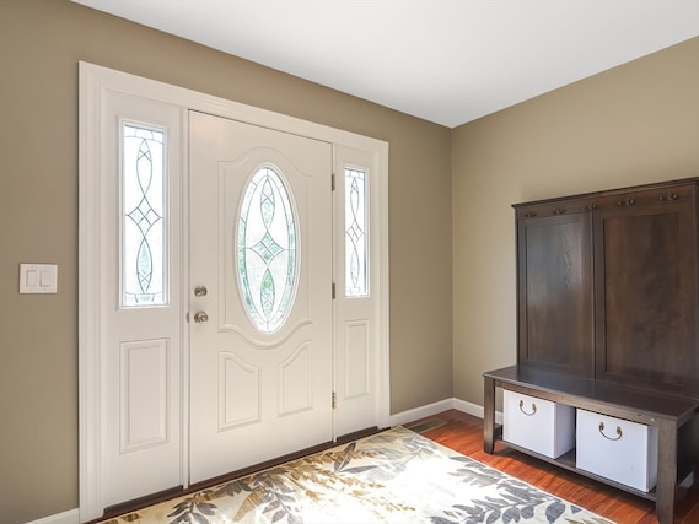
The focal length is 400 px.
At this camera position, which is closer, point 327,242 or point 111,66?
point 111,66

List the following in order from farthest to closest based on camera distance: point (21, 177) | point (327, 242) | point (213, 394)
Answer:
point (327, 242) > point (213, 394) > point (21, 177)

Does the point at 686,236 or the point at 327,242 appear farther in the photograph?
the point at 327,242

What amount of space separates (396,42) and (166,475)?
2.70 meters

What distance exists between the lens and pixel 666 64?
2.31 meters

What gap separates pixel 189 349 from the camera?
2273 millimetres

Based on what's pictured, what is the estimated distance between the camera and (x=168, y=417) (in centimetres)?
221

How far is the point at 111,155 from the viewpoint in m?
2.05

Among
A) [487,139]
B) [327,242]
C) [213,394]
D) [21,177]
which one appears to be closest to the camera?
[21,177]

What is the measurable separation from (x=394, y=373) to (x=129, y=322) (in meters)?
1.92

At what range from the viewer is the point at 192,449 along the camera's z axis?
227cm

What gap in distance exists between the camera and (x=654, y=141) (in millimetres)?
2371

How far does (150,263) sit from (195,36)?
4.16ft

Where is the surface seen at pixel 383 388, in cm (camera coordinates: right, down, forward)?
(27, 97, 309)

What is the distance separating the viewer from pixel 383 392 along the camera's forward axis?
3.09m

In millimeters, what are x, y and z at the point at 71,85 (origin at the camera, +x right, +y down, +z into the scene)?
(-1329, -848, 1982)

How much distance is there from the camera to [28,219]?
1883 millimetres

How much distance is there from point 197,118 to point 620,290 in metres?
2.67

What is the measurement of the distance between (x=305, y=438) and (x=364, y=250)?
1.36m

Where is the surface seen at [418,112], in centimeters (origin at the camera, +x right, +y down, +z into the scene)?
(56, -121, 326)

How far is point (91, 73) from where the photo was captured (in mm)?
2009

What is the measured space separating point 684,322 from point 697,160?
904 millimetres

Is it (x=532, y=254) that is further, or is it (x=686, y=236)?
(x=532, y=254)
